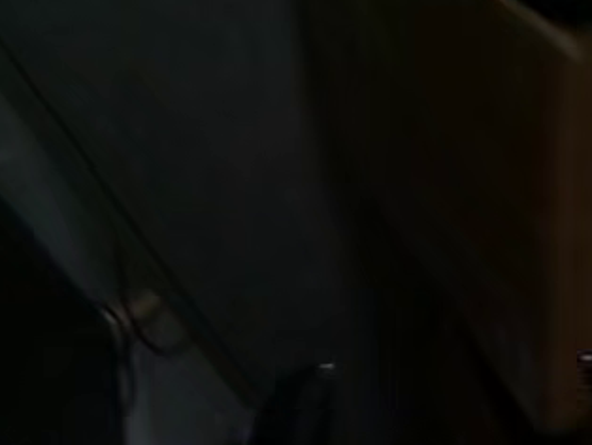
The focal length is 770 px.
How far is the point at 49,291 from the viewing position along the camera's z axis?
918 mm

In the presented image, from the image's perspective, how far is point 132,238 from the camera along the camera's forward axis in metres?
0.64

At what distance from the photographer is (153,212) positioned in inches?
24.68

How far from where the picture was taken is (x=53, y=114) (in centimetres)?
55.5

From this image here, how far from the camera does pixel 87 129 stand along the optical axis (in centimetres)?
56.8

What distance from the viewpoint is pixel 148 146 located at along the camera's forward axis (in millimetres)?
586

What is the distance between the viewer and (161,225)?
637mm

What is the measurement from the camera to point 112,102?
1.824 feet
